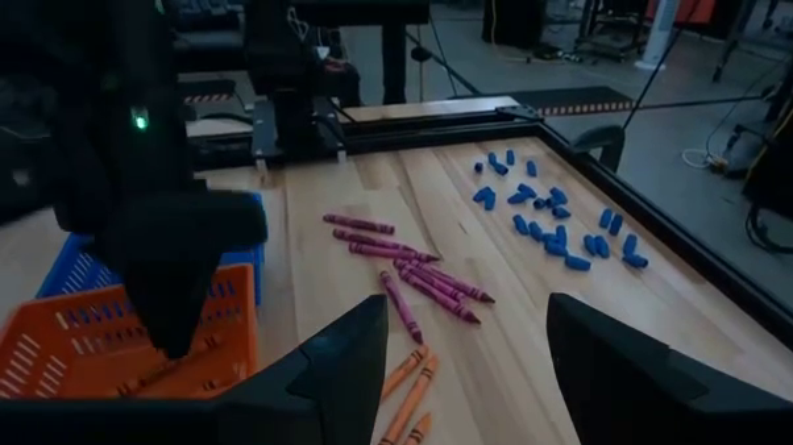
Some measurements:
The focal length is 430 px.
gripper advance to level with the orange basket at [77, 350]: 0.17 m
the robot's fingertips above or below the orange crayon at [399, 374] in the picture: above
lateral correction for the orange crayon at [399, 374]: left
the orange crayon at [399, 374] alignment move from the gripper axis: left: 0.03 m, then down: 0.15 m
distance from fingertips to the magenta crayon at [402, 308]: 0.27 m
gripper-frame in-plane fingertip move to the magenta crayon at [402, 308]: left: 0.03 m, then down: 0.13 m
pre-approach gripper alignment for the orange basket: left: 0.27 m, then down: 0.13 m
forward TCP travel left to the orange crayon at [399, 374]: 0.17 m
